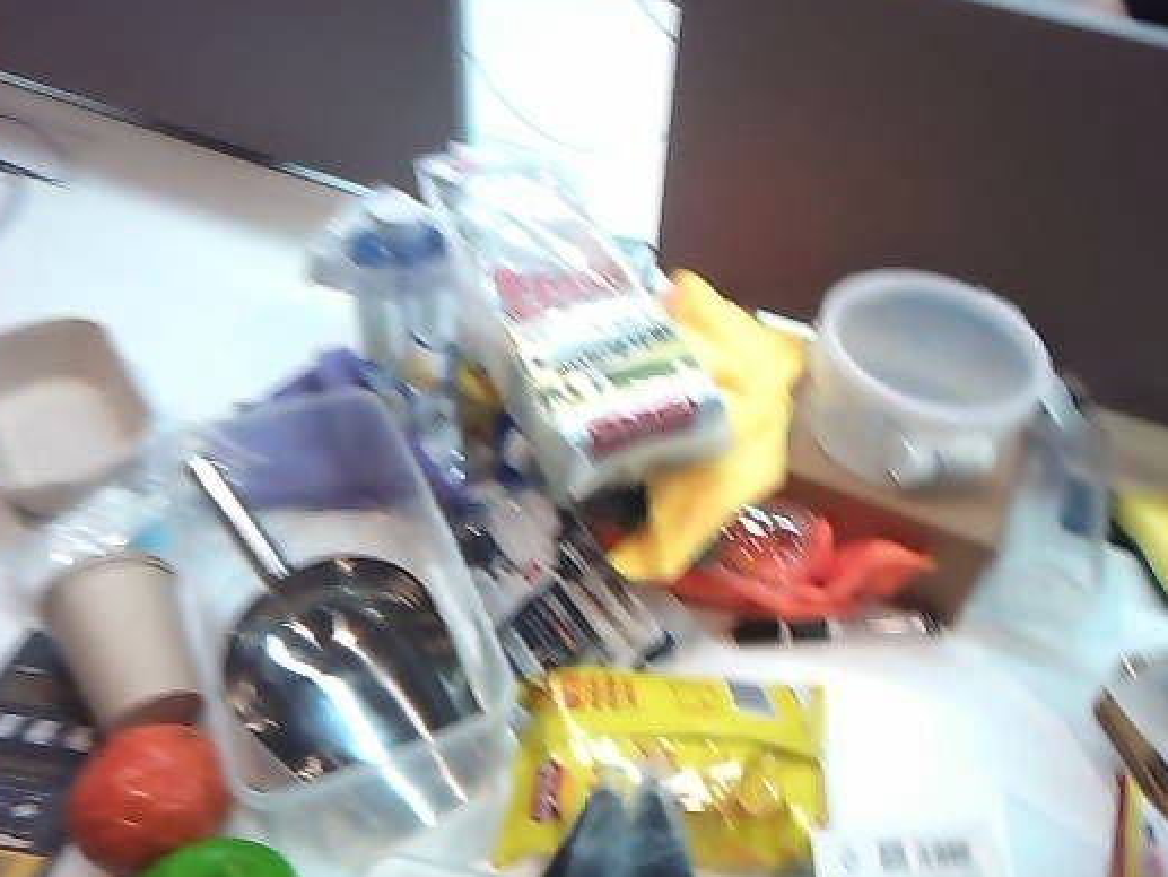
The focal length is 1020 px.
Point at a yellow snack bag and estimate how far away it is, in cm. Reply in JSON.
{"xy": [735, 747], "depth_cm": 57.9}
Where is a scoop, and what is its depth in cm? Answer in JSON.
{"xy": [344, 667], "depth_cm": 60.7}
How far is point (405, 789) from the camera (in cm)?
53.3
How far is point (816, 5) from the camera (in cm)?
76.3
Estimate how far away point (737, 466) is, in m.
0.66
